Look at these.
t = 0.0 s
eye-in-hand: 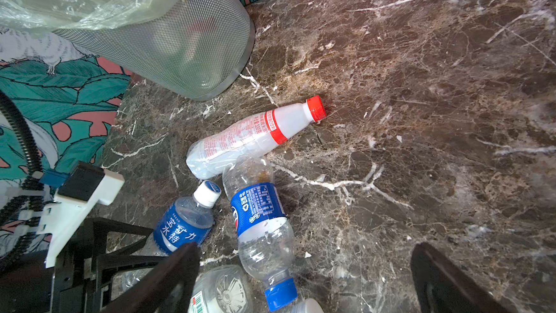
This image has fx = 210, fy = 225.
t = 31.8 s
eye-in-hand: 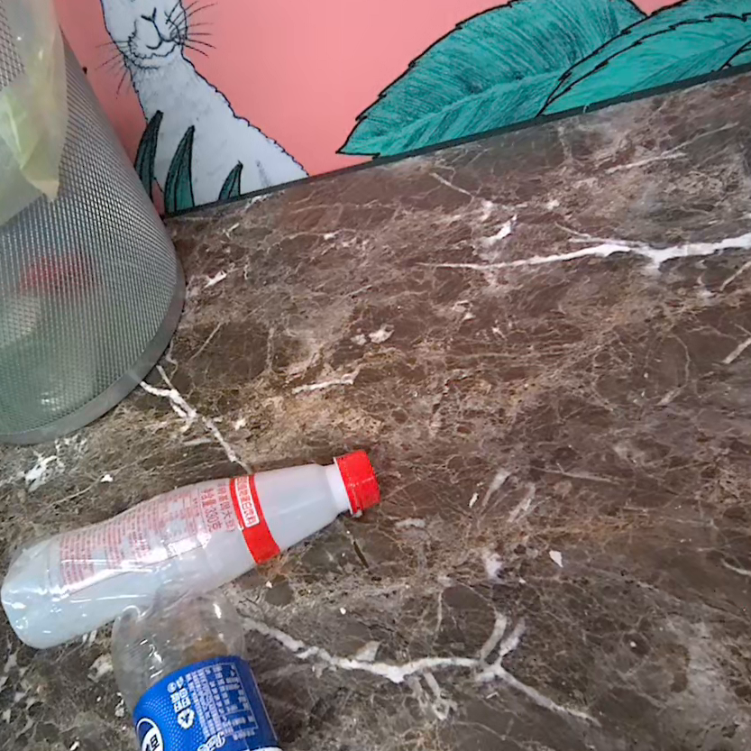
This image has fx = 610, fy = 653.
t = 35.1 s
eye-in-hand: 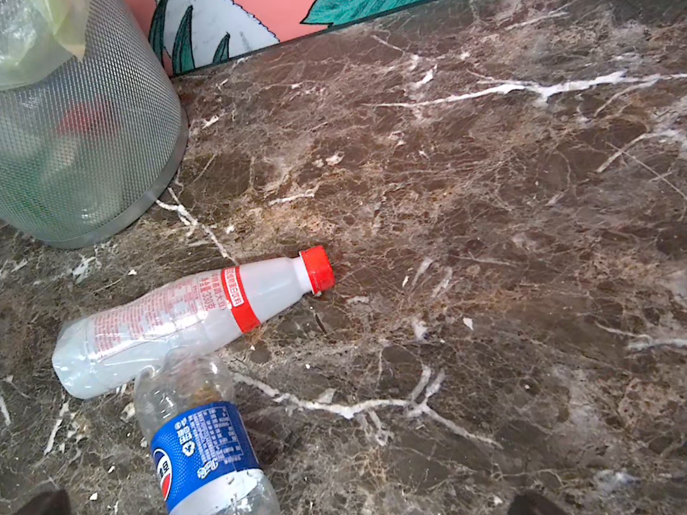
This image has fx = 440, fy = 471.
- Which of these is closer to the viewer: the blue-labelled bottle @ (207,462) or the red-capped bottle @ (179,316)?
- the blue-labelled bottle
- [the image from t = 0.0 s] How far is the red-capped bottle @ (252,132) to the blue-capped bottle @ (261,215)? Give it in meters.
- 0.100 m
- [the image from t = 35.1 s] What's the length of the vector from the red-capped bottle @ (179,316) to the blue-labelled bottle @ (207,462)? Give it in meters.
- 0.095 m
